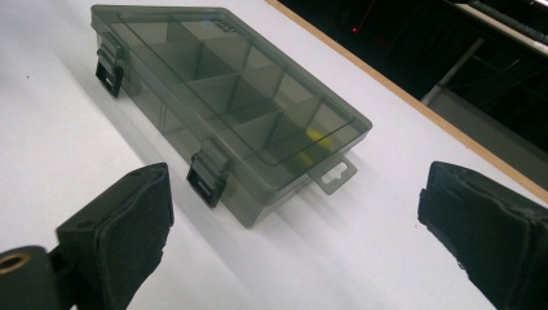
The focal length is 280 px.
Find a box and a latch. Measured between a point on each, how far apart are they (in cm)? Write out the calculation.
Box: pixel (261, 129), depth ≈ 19.9 cm
Latch: pixel (109, 72), depth ≈ 20.2 cm
Offset across the image ≈ 11.8 cm
Depth offset = 20.2 - 19.9 = 0.3 cm
Distance = √(offset across the image² + depth offset²) = √(11.8² + 0.3²) = 11.8 cm
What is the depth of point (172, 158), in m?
0.196
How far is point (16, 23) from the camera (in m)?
0.234
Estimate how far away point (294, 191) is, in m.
0.191
